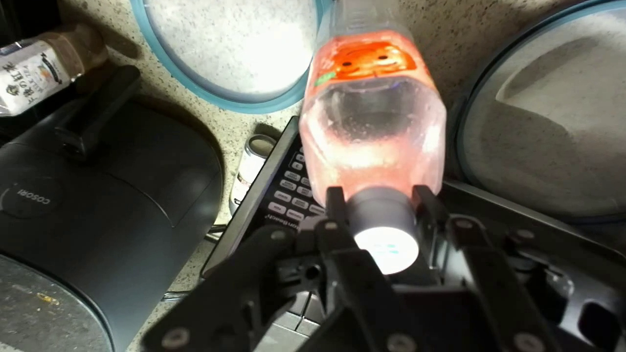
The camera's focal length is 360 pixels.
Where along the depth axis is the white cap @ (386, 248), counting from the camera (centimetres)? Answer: 15.1 cm
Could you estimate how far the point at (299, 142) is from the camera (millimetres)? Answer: 426 mm
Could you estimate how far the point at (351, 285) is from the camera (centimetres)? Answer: 8.9 cm
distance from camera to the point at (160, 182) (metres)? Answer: 0.464 m
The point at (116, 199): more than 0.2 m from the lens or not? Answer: yep
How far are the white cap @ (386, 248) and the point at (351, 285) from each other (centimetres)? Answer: 6.5 cm
